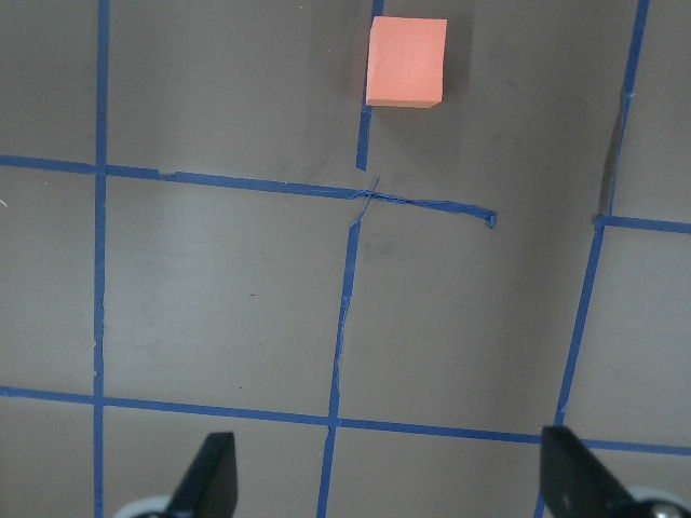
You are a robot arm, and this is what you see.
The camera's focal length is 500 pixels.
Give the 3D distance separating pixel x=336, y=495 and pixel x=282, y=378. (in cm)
~14.7 cm.
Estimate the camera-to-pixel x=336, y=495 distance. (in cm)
~54.2 cm.
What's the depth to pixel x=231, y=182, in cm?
~47.6 cm.
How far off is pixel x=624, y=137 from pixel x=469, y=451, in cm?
~35.1 cm.
